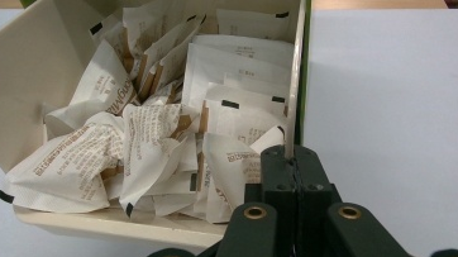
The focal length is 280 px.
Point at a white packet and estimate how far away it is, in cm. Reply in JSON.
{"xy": [52, 182], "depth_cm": 10.9}
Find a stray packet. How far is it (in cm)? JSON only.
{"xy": [105, 91], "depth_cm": 16.2}
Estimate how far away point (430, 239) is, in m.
0.165
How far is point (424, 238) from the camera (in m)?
0.166
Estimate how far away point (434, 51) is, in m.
0.278
